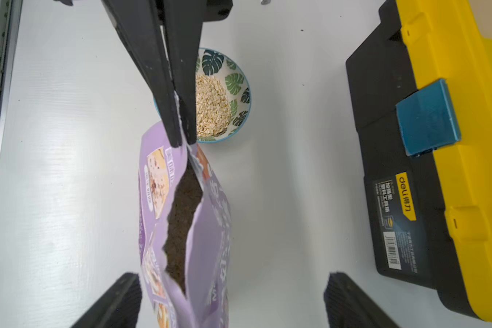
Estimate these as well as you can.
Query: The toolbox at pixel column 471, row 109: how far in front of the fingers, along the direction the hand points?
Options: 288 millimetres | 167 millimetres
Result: 167 millimetres
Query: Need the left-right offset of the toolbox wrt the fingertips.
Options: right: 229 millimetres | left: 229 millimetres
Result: right: 229 millimetres
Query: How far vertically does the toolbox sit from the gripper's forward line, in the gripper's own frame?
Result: up: 10 millimetres
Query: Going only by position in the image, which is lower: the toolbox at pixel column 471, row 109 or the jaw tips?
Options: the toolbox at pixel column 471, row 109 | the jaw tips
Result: the jaw tips
